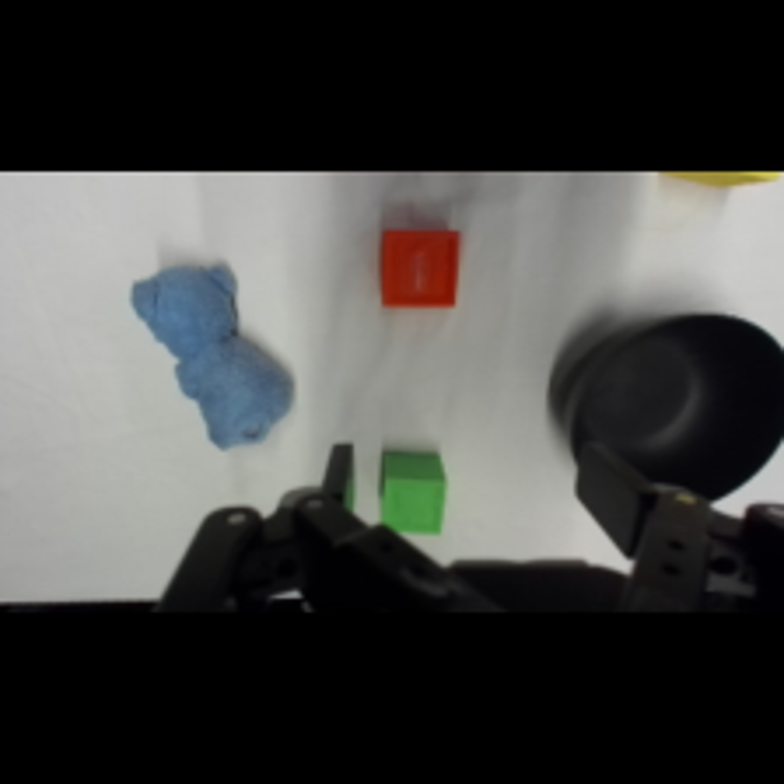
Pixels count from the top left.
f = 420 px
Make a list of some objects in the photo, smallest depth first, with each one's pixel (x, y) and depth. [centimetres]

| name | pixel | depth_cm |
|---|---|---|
| red cube | [418, 267] | 31.2 |
| blue teddy bear | [239, 393] | 33.8 |
| green cube | [414, 488] | 37.8 |
| black bowl | [694, 404] | 39.0 |

